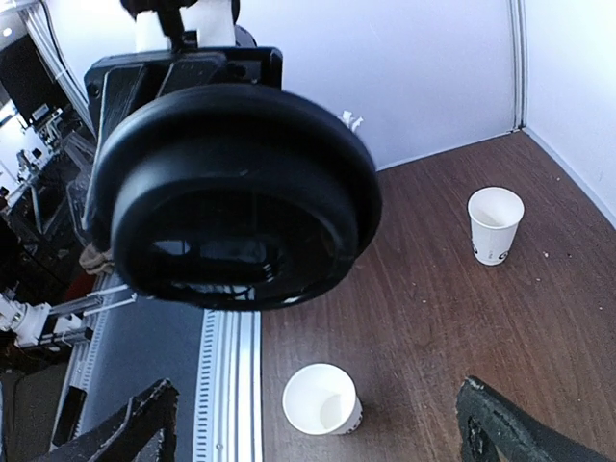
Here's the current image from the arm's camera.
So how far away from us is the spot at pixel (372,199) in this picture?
0.088 metres

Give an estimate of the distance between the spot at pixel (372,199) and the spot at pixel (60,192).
4.450 metres

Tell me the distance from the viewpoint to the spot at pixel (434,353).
0.436 metres

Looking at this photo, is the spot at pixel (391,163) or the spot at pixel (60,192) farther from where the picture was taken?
the spot at pixel (60,192)

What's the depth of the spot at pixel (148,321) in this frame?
0.659 metres

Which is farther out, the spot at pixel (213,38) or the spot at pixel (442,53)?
the spot at pixel (442,53)

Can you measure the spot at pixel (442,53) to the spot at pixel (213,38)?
0.656 metres

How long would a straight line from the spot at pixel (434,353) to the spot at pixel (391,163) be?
0.475 metres

